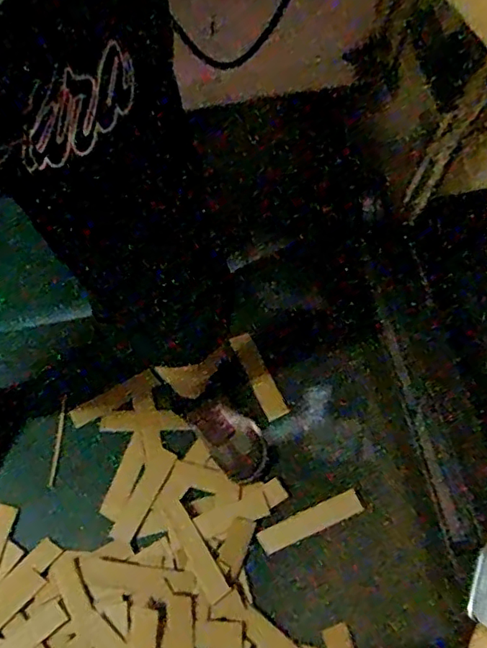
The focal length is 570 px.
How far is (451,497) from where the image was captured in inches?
35.05

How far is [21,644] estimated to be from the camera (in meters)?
0.841

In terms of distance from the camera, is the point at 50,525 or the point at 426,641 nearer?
the point at 426,641

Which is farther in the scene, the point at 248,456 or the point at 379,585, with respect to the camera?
the point at 248,456

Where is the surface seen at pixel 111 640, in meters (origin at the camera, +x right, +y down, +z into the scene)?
(-0.209, 0.502, 0.844)

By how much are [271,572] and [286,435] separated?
0.755 feet

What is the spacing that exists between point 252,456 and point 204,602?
0.827 ft

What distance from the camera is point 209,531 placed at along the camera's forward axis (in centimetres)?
94.4

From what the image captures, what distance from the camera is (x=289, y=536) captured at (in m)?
0.943

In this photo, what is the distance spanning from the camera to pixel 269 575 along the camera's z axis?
0.917 meters

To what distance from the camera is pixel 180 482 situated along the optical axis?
977mm

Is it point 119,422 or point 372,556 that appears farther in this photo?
point 119,422

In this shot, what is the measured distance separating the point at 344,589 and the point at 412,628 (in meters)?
0.110

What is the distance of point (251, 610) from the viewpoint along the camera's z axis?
0.888 m

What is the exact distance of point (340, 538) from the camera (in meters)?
0.930

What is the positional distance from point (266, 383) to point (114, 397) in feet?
0.923

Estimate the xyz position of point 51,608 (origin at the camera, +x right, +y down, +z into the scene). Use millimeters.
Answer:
(-315, 468, 872)

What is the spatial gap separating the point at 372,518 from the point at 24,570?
58.7 cm

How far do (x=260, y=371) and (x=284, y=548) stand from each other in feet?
1.005

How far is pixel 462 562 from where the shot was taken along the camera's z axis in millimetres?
861

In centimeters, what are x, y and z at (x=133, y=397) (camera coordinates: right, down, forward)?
(-20.5, 14.0, 102.8)
